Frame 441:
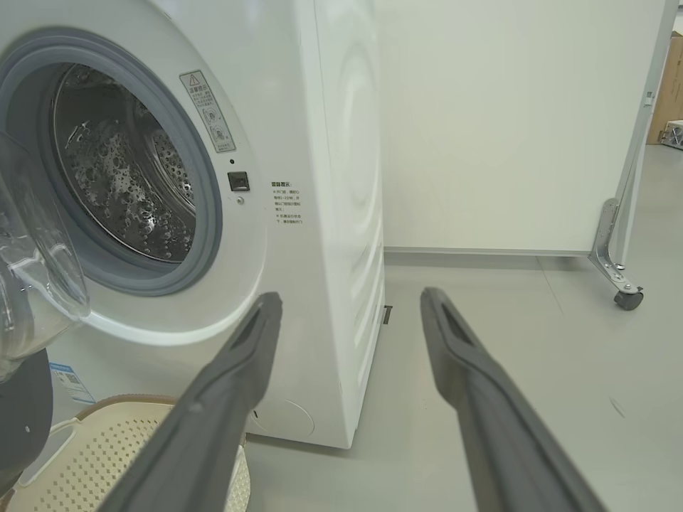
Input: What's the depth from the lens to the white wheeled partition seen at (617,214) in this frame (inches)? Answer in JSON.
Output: {"result_in": 37}
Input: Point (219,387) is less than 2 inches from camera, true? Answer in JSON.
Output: {"result": false}
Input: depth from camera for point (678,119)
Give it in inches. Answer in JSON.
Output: {"result_in": 90}
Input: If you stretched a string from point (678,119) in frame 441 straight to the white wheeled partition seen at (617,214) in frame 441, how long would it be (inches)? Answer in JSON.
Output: {"result_in": 88}
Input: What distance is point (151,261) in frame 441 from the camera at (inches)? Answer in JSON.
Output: {"result_in": 22}
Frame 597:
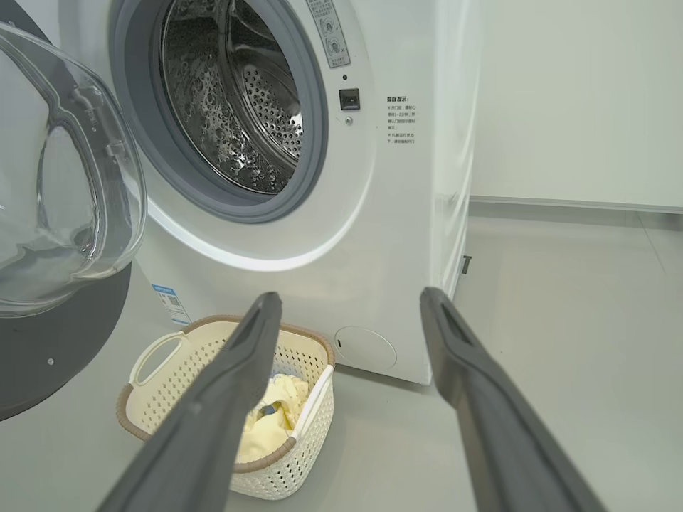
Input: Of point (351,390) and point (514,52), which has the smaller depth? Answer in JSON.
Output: {"result": "point (351,390)"}
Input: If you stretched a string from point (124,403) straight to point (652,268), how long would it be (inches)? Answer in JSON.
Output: {"result_in": 43}
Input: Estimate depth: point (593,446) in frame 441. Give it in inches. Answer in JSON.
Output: {"result_in": 22}
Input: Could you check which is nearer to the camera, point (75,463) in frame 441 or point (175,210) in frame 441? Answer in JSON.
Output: {"result": "point (75,463) in frame 441"}
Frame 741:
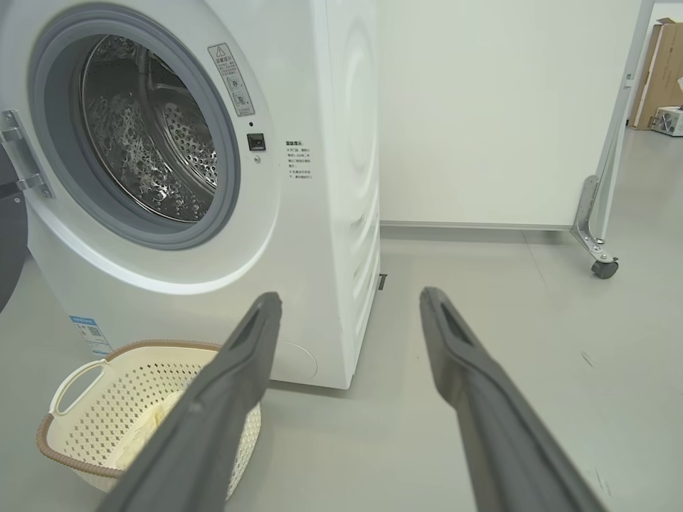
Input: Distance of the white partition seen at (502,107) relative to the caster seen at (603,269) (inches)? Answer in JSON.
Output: {"result_in": 20}
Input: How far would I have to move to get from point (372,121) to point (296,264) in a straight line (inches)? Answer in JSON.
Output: {"result_in": 14}
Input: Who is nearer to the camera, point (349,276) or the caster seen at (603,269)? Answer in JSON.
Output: {"result": "point (349,276)"}
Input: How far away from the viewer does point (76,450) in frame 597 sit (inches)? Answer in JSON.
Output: {"result_in": 24}
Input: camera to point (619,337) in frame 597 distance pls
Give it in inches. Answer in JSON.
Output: {"result_in": 25}
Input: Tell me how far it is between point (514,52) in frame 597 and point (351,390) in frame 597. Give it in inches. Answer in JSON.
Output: {"result_in": 33}
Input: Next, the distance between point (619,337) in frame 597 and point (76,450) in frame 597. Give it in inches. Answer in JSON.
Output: {"result_in": 39}
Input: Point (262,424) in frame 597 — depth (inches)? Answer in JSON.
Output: {"result_in": 18}
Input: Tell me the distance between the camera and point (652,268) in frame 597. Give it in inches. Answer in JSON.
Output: {"result_in": 31}
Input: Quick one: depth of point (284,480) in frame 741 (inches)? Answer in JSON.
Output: {"result_in": 22}
